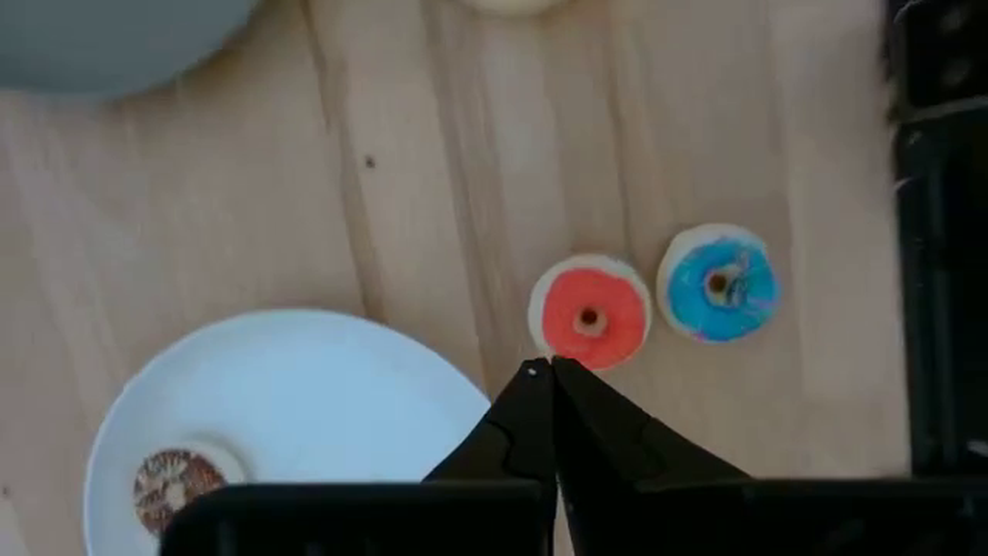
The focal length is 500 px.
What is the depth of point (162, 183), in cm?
21.5
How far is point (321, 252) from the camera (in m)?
0.22
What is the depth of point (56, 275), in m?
0.22
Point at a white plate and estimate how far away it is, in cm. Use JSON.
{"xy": [331, 400], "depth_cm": 22.2}
